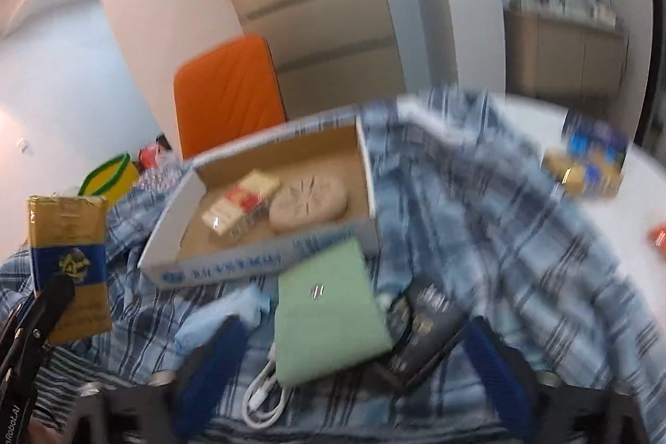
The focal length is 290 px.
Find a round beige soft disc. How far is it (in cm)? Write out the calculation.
Position in the image: (317, 198)
Edges: (269, 210), (346, 191)
Span in pixels = √((346 − 269)² + (210 − 191)²) = 79 px
Real span ≈ 8.0 cm
Distance = focal length × real span / span in pixels = 290 × 8.0 / 79 = 29.4 cm
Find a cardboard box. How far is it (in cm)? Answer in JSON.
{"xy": [191, 264], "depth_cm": 22.9}
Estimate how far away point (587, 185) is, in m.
0.214
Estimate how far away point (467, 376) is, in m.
0.153
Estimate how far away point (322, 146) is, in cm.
35.4
